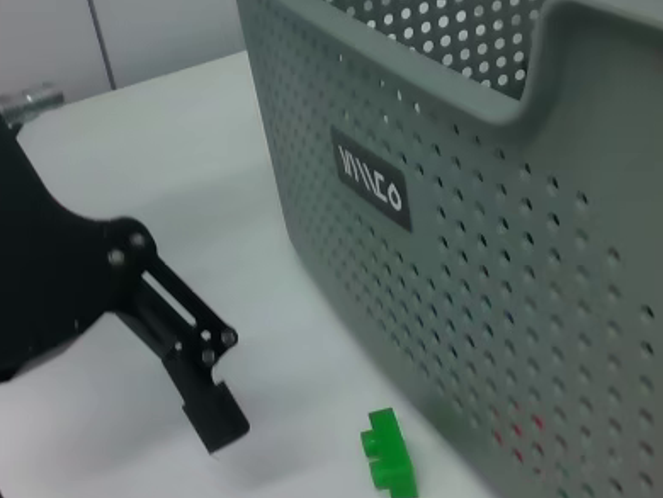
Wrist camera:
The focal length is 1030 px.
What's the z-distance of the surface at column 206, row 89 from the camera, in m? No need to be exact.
Estimated at 0.69 metres.
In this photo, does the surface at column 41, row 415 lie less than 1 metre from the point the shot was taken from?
Yes.
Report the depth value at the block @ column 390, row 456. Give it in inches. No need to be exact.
I'd estimate 14 inches.
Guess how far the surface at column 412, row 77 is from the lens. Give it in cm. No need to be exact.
It's roughly 27 centimetres from the lens.
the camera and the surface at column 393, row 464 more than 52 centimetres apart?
No.
